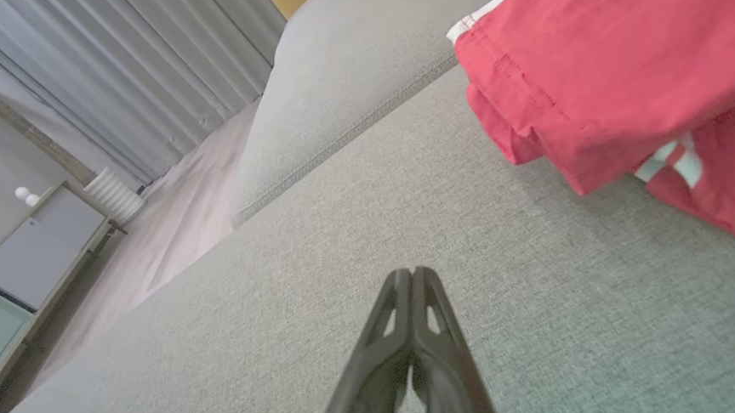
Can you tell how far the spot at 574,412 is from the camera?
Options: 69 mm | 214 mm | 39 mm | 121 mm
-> 121 mm
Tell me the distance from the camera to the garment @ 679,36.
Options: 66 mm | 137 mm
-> 137 mm
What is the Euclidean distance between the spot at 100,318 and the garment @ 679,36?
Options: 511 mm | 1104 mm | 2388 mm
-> 2388 mm
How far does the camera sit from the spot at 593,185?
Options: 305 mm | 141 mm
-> 141 mm
